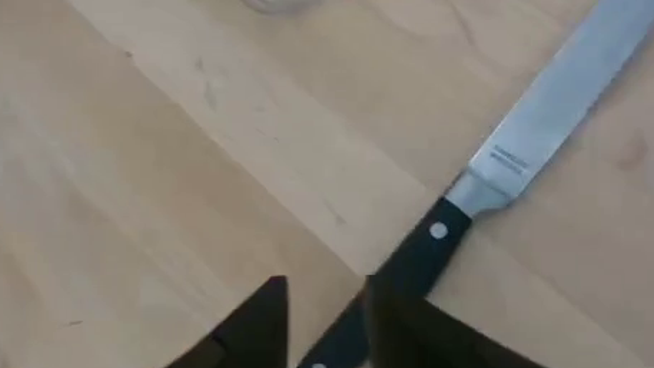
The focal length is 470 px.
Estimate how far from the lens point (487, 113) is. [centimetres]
19.6 centimetres
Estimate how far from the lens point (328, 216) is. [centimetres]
20.9 centimetres
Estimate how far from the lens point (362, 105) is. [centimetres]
21.2 centimetres
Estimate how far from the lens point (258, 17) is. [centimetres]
23.6 centimetres
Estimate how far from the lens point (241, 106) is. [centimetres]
23.2 centimetres
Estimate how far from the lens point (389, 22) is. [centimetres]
21.4 centimetres
